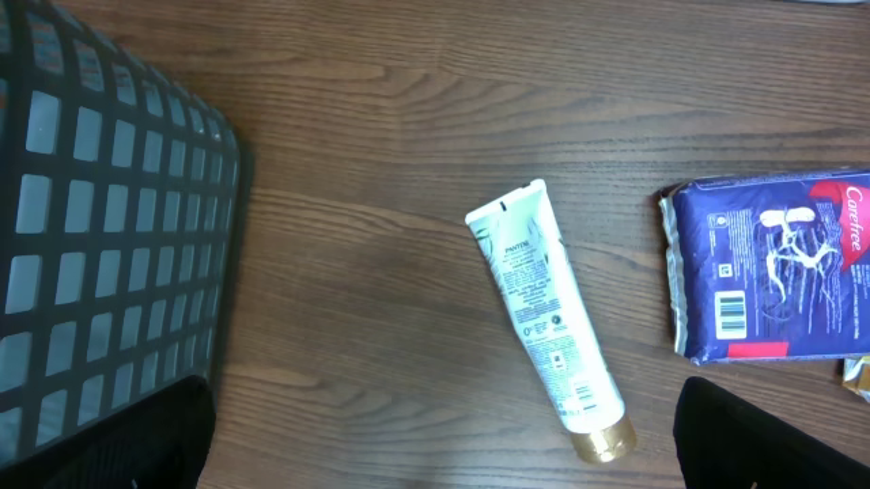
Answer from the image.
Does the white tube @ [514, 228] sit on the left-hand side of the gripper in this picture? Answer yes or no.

no

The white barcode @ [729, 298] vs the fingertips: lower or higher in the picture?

higher

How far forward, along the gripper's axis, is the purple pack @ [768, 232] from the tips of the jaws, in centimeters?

around 19.5cm

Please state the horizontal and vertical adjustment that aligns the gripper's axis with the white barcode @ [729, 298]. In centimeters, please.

19.9cm right, 9.1cm down

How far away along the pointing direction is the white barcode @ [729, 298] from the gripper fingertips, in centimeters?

around 18.2cm

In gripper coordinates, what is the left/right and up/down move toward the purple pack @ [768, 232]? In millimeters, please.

221mm right, 48mm down

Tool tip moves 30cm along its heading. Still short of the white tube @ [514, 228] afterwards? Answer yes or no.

no

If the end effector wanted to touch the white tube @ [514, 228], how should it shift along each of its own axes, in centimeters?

6.1cm right, 6.9cm down, 24.9cm forward

